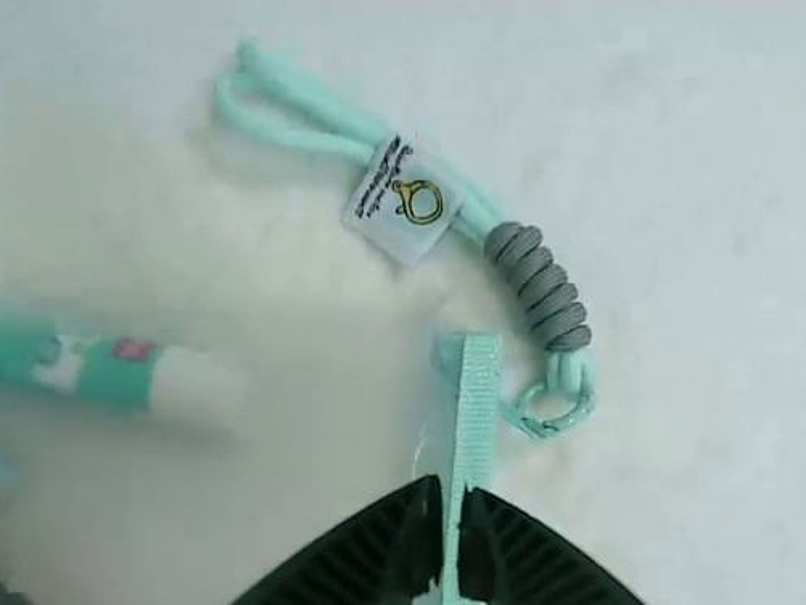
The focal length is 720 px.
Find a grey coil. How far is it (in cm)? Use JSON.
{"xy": [554, 312], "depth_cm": 21.1}
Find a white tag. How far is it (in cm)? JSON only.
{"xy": [407, 200], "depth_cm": 22.1}
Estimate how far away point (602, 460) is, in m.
0.218
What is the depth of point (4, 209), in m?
0.211
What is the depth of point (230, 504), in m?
0.207
